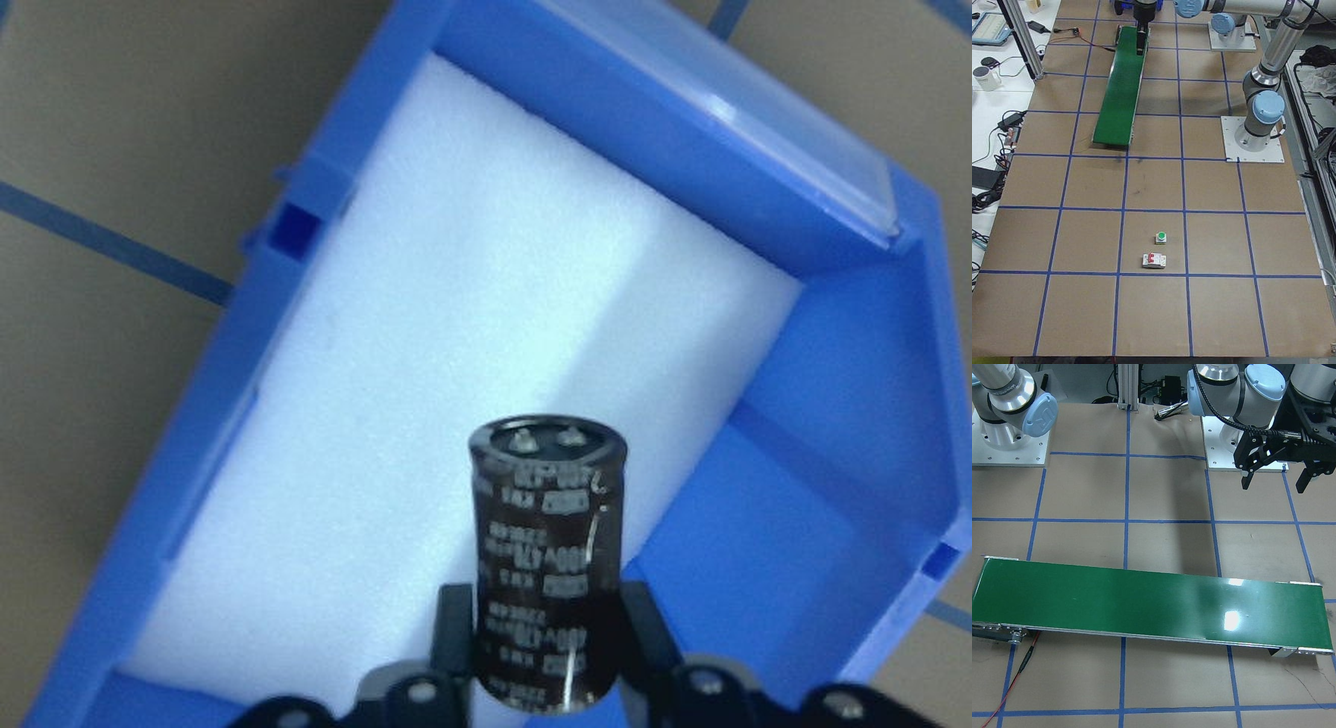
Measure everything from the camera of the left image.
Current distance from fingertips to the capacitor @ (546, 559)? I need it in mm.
I'd put it at 38 millimetres.
